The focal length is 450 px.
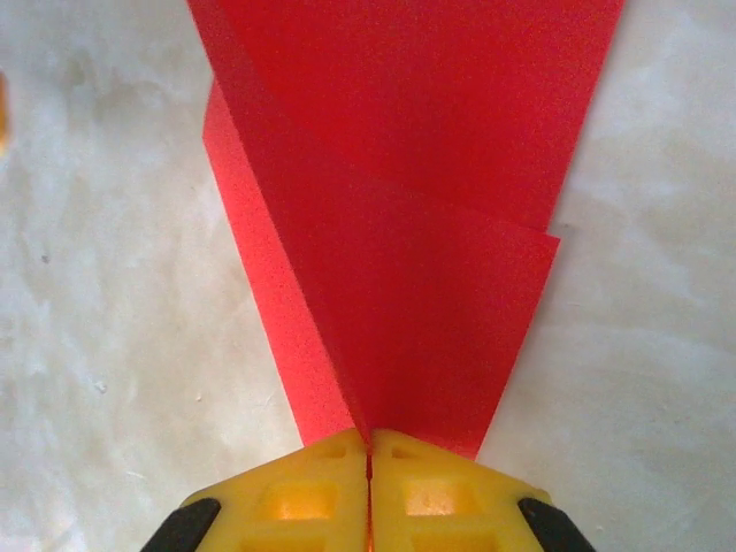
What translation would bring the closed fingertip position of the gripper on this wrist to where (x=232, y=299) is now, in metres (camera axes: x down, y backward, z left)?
(-0.030, -0.028, 0.037)

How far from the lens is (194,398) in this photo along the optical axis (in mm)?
129

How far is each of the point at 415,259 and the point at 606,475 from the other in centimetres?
5.0

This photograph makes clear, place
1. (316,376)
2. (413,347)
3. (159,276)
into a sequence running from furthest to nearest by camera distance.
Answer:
(159,276) → (316,376) → (413,347)

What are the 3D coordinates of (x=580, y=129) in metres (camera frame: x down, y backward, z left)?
(-0.026, -0.076, -0.036)

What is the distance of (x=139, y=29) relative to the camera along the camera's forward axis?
142mm

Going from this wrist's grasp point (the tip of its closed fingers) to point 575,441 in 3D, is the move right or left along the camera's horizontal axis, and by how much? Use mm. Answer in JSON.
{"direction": "right", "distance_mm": 36}

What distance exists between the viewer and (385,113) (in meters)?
0.09

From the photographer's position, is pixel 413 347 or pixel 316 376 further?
pixel 316 376

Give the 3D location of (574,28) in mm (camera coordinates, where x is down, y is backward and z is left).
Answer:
(-43, -76, -35)

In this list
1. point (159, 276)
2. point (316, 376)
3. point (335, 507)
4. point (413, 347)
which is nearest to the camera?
point (335, 507)

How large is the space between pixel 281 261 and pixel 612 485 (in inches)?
3.27

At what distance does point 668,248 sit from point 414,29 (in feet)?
0.19

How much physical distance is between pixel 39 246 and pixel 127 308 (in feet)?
0.20

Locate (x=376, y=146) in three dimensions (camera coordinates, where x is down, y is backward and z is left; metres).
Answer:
(-0.026, -0.088, -0.002)

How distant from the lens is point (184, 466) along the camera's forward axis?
0.13 metres

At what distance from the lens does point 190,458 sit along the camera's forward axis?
129 mm

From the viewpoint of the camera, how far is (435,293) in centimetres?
8.2

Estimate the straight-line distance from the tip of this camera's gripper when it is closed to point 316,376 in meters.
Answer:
0.02

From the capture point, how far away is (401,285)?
0.280 ft

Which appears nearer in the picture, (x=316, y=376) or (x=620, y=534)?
(x=620, y=534)

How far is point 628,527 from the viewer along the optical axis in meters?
0.08

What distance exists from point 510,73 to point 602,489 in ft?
0.24

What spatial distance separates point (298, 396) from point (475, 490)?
0.177 ft

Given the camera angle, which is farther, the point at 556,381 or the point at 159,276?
the point at 159,276

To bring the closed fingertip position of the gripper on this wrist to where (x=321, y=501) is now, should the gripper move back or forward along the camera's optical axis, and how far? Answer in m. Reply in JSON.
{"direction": "back", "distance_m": 0.024}

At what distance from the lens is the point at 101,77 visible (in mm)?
152
